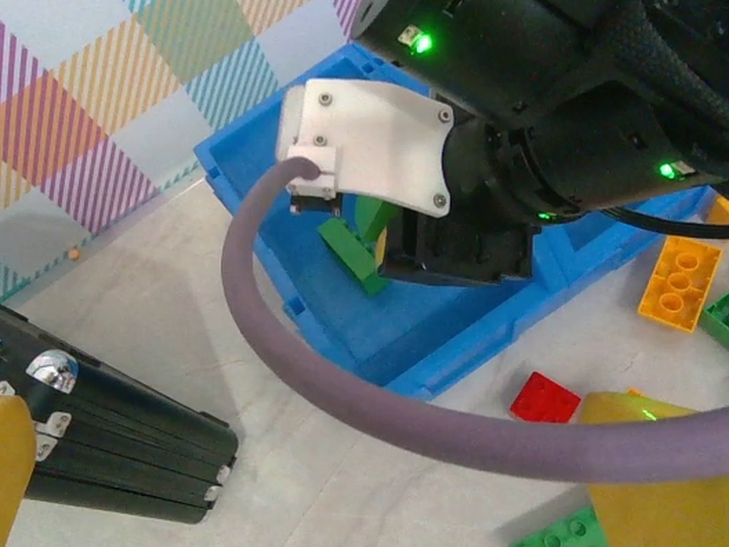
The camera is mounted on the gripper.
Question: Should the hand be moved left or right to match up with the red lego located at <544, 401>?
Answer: right

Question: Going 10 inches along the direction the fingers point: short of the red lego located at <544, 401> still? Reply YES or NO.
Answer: NO

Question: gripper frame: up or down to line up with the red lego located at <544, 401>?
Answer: down

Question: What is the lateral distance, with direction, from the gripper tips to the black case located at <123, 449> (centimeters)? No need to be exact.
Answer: 9 to the left

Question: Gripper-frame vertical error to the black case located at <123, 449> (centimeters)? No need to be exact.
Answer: 16 down

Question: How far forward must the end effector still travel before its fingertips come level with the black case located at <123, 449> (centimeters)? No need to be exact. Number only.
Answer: 13

